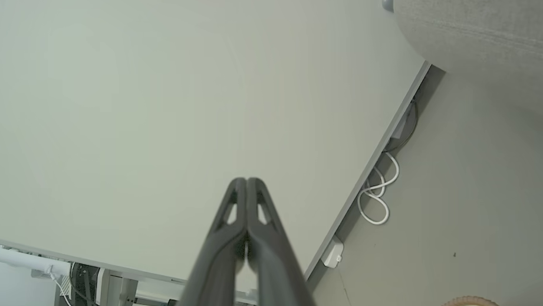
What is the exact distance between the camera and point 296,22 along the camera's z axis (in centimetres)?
65.5

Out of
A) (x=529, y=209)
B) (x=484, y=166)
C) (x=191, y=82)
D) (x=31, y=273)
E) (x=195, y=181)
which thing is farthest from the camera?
(x=31, y=273)

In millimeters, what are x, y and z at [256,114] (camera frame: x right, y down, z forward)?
(-40, -96, 731)

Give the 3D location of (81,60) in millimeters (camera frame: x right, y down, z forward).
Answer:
(-430, -210, 630)

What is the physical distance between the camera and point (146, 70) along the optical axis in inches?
25.85

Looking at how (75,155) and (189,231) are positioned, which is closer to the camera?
(75,155)

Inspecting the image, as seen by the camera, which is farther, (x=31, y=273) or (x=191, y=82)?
(x=31, y=273)

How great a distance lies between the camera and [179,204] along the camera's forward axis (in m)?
0.82

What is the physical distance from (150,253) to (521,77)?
3.123 feet

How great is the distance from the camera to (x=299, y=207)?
867mm

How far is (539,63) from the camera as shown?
0.699 ft

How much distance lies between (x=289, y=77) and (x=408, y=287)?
0.56 meters

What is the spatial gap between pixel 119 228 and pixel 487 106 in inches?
38.66

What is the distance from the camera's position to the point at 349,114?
760mm

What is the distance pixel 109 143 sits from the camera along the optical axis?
0.72 meters

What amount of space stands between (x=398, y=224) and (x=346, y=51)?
449 millimetres

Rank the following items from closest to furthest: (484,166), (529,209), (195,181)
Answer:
(529,209)
(484,166)
(195,181)

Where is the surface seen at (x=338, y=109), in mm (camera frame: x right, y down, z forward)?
(167, -108, 752)

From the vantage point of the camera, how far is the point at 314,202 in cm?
86.5

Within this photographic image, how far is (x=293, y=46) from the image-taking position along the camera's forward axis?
676mm

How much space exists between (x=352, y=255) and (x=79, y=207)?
83.1 centimetres

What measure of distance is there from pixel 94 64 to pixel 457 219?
0.85 m

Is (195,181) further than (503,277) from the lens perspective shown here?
Yes
